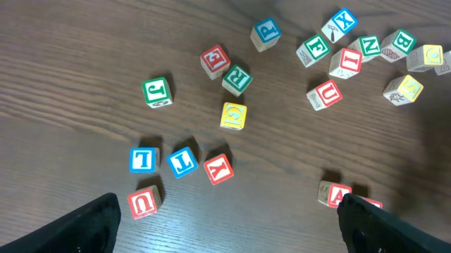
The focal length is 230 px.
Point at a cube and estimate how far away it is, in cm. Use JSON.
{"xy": [404, 88], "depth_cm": 31.5}
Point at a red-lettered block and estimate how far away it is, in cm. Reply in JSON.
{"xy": [218, 168], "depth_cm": 28.6}
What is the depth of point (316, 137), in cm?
33.1
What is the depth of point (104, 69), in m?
0.317
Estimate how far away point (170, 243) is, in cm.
30.2
